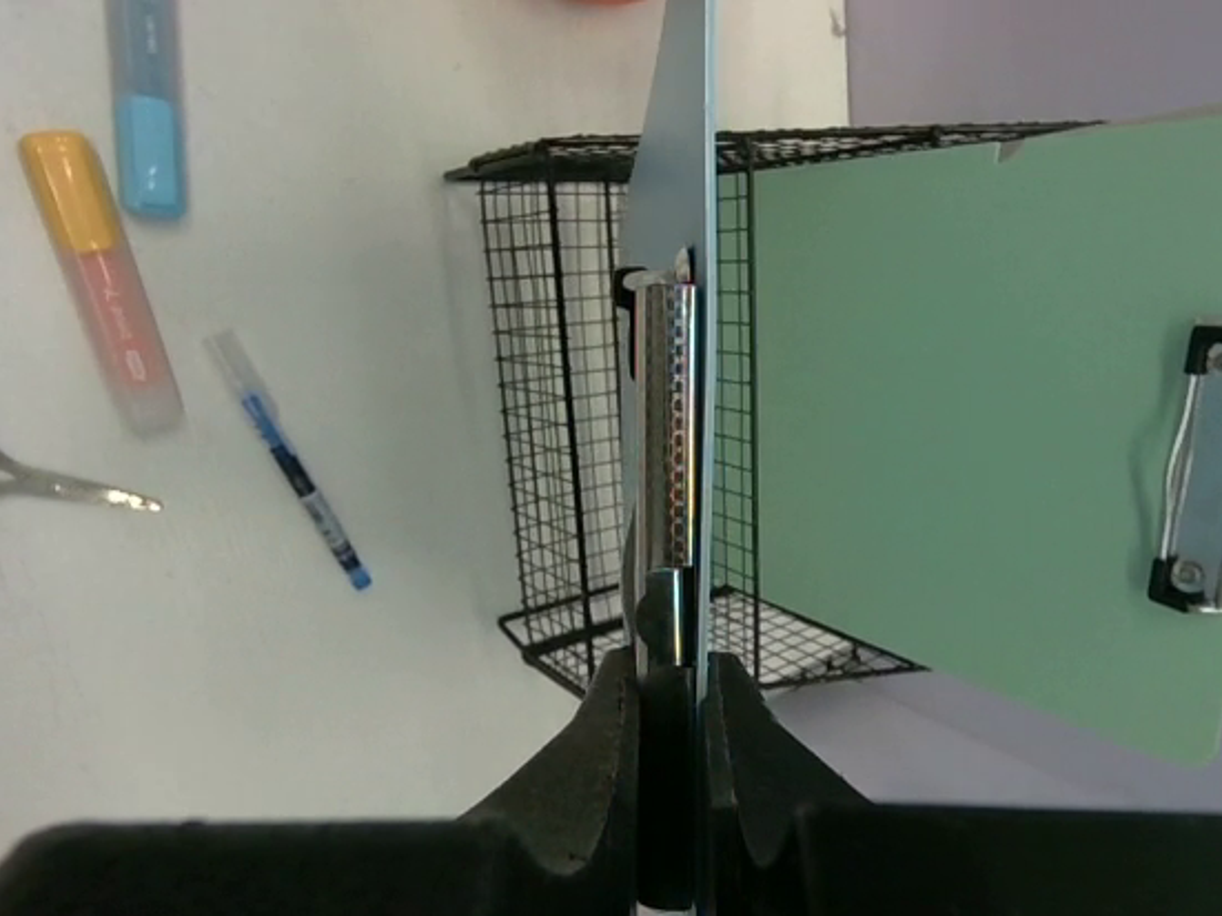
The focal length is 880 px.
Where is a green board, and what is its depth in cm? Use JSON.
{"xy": [976, 311], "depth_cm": 33.5}
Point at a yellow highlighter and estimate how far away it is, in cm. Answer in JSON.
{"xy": [65, 178], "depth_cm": 33.7}
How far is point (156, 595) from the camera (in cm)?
40.2
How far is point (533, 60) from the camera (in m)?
0.449
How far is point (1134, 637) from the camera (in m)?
0.317
